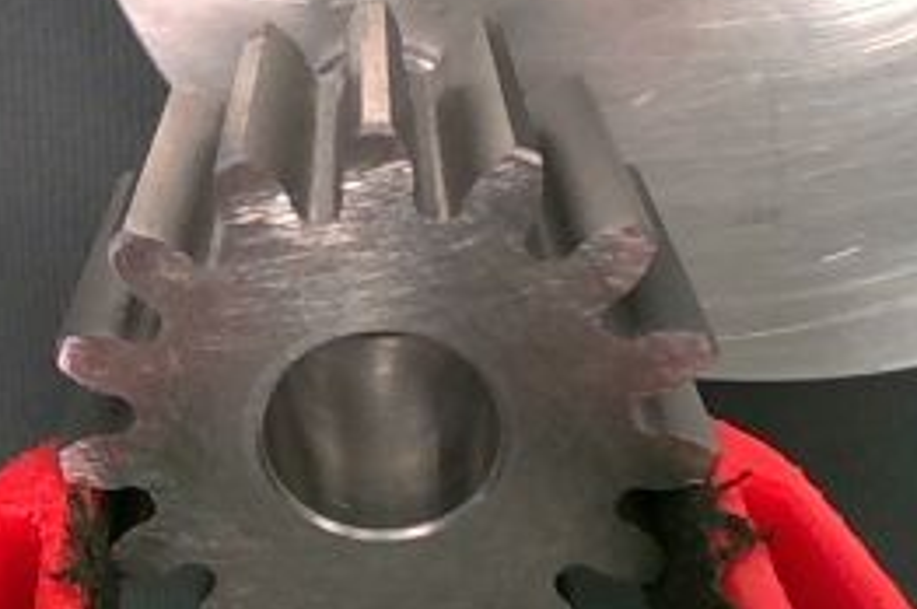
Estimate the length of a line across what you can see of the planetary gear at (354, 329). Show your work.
Real size ≈ 3.7 cm
Opposite edges: (116, 198), (643, 489)
Apparent size = √((643 - 116)² + (489 - 198)²) = 602 px
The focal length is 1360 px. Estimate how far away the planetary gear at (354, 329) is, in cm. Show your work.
Distance from the camera = focal length × real size / apparent size = 1360 × 3.7 / 602 = 8.4 cm
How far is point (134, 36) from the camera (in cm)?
14.0
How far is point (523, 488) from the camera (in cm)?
8.4
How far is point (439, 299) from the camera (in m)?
0.079
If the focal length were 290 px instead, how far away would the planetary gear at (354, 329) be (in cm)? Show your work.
Distance from the camera = focal length × real size / apparent size = 290 × 3.7 / 602 = 1.8 cm
